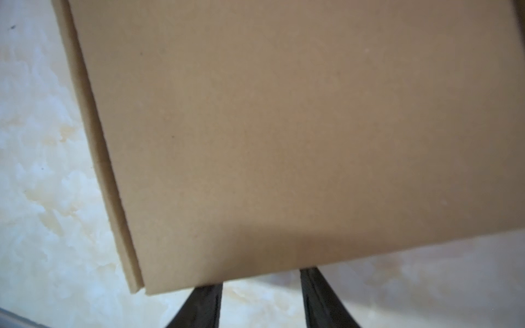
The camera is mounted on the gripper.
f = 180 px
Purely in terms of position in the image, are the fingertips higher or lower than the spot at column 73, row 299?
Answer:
Higher.
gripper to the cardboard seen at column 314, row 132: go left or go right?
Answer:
Right.
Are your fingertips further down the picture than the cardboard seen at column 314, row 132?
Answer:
Yes.
